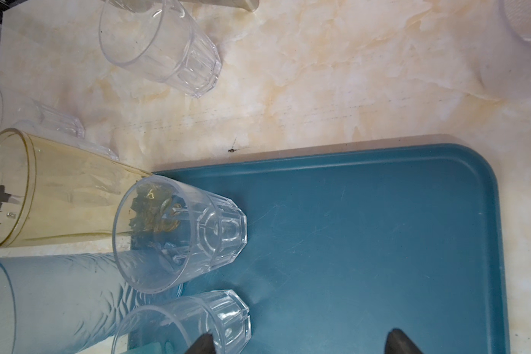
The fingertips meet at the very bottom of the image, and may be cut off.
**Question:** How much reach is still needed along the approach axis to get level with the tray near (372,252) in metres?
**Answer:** Around 0.125 meters

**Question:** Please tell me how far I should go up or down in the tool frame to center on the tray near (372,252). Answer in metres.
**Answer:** 0.052 meters down

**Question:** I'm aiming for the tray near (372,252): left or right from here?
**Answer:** Right

